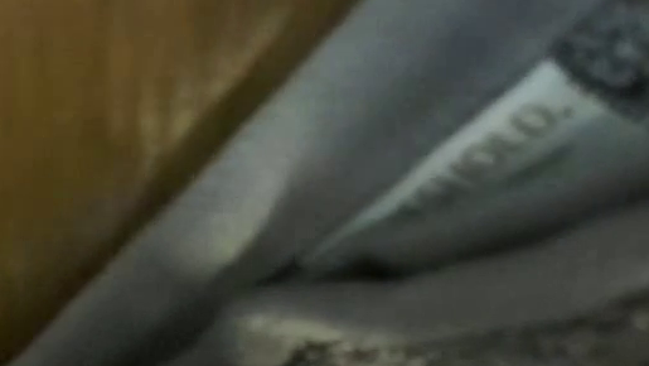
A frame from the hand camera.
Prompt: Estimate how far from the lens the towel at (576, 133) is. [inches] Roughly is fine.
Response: 3 inches

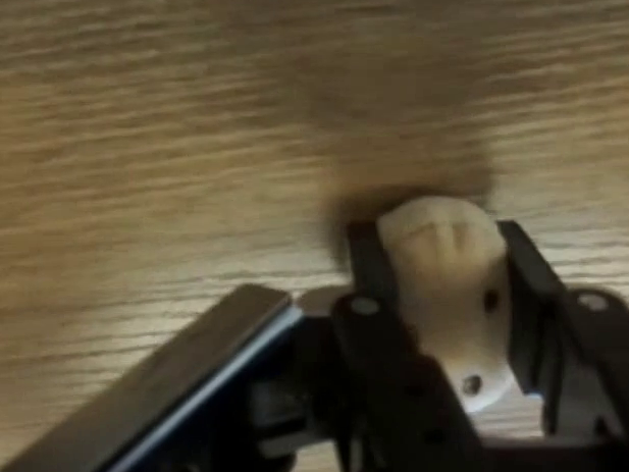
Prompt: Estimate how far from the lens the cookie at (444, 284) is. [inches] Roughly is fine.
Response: 5 inches

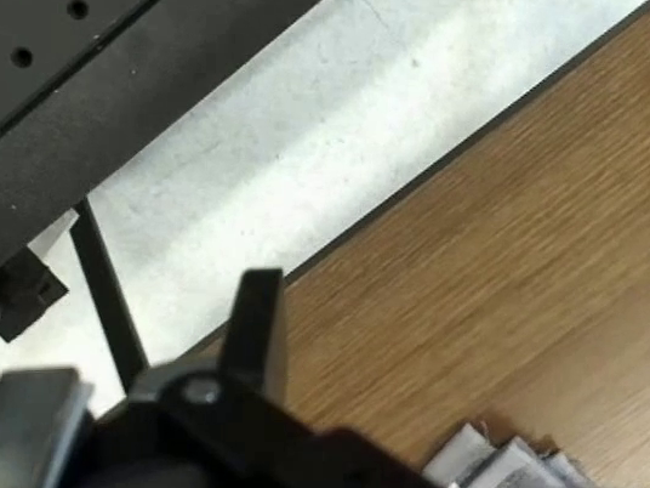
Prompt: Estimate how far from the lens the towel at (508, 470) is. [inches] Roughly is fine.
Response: 17 inches

